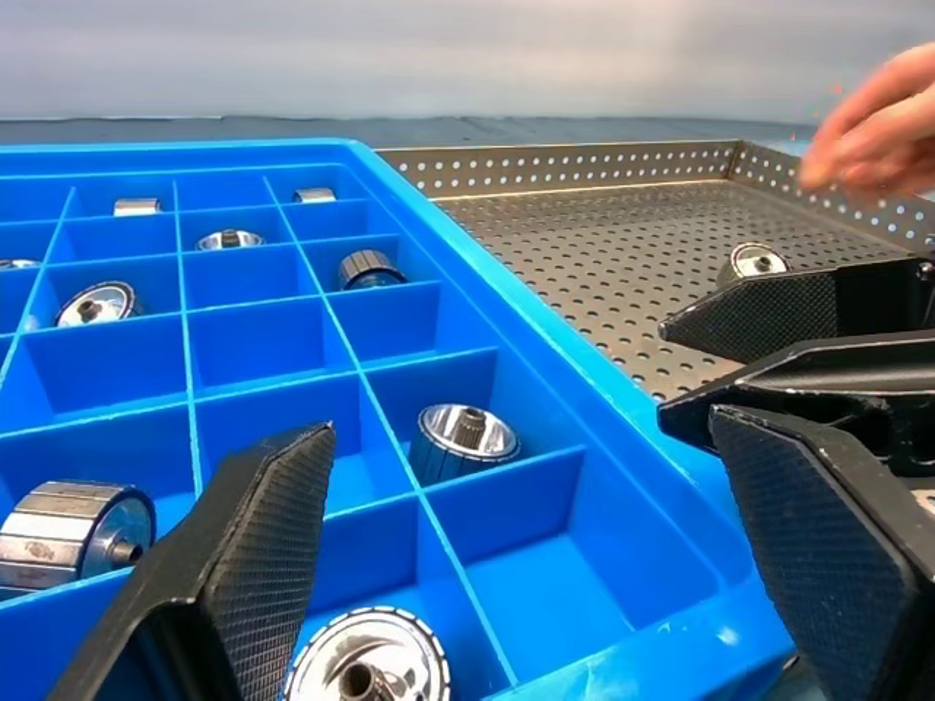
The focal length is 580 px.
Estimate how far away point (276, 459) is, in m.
0.082
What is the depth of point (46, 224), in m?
0.271
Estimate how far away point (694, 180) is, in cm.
58.4
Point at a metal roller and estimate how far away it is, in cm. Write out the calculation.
Location: (377, 653)
Edge pixels: (301, 653), (444, 653)
Apparent size = 444 - 301 = 143 px
Real size ≈ 3.1 cm
Depth = focal length * real size / apparent size = 580 * 3.1 / 143 = 12.6 cm
